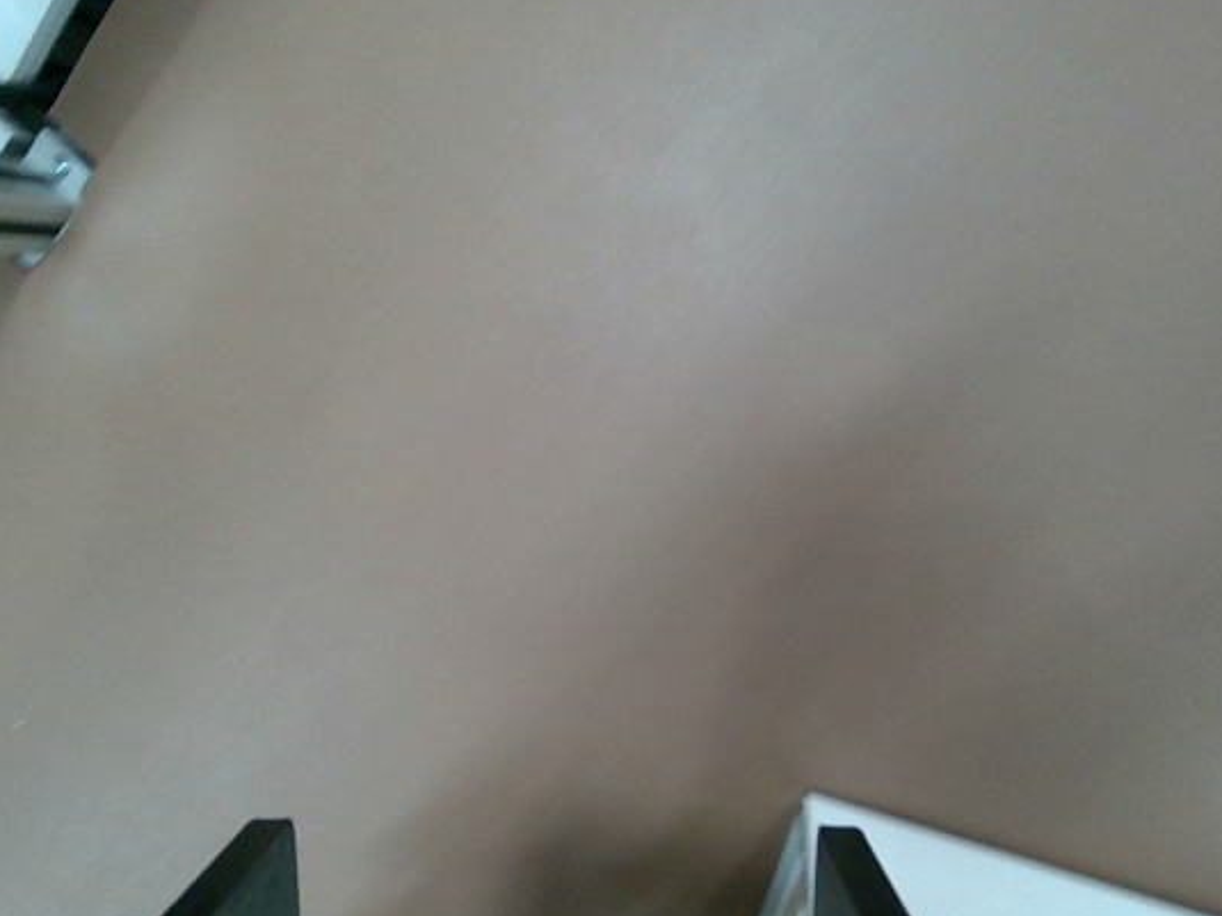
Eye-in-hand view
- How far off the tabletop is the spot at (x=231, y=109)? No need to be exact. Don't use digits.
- Zero centimetres
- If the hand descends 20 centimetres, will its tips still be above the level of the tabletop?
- Yes
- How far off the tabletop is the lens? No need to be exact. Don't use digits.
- Fifty centimetres
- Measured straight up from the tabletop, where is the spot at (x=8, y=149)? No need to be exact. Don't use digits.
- Two centimetres
